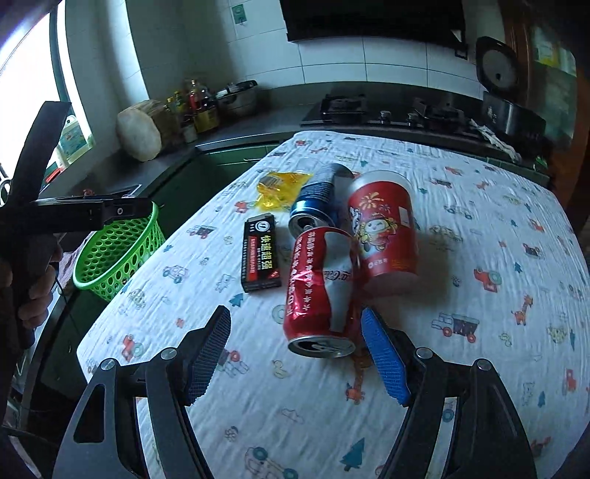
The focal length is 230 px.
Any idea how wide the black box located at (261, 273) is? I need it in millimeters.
43
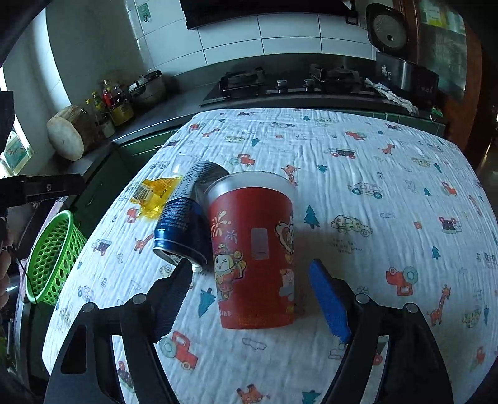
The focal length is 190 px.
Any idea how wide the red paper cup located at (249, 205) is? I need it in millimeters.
61
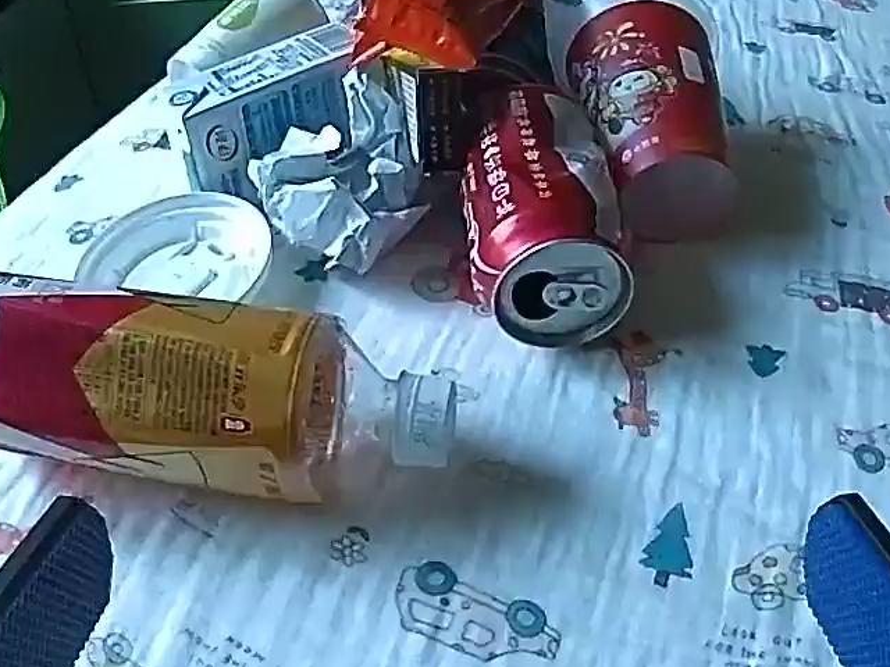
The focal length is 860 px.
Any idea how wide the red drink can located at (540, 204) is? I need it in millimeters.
57
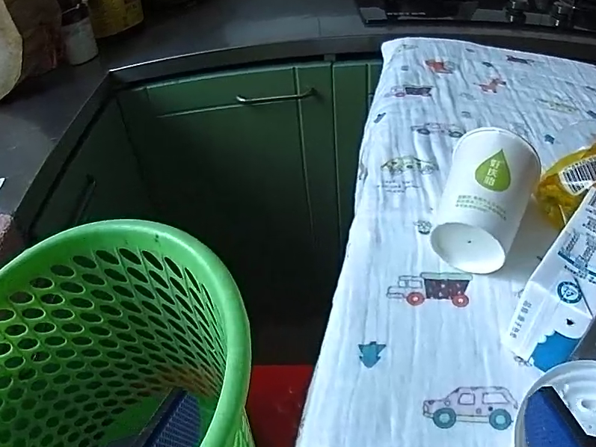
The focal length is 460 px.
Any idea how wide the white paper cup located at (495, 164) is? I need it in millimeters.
55
